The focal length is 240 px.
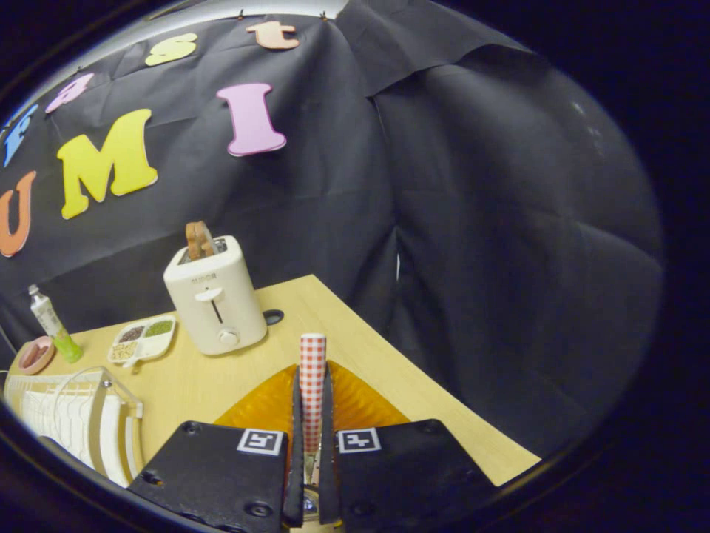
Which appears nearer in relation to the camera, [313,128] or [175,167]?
[175,167]

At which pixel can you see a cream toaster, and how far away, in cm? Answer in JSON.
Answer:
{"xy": [215, 304], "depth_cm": 28.1}

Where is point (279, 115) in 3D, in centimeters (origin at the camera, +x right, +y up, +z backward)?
(-19.1, 50.3, -52.3)

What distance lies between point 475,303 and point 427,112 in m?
0.590

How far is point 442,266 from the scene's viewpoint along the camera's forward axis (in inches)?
26.37

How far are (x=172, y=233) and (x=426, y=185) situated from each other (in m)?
0.705

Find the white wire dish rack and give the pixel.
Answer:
[79,414]

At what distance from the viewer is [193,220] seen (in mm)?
498

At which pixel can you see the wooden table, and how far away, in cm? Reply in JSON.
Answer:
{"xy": [396, 370], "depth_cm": 29.1}

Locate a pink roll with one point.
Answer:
(35, 354)

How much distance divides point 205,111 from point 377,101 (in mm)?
547

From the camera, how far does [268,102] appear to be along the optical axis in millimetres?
490

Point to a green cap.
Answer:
(52, 324)

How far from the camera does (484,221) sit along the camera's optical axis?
489mm

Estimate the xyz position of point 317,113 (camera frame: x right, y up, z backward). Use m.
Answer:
(-0.088, 0.538, -0.578)

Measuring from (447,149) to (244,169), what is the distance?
528 millimetres

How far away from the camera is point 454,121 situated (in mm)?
425

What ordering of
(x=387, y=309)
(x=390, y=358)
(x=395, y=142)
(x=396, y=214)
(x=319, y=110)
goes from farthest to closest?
(x=387, y=309), (x=396, y=214), (x=395, y=142), (x=319, y=110), (x=390, y=358)

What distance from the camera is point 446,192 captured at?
565mm

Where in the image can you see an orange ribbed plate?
(263, 406)

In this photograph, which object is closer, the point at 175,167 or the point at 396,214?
the point at 175,167

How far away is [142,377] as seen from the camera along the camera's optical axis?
0.235m

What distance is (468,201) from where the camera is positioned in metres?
0.510
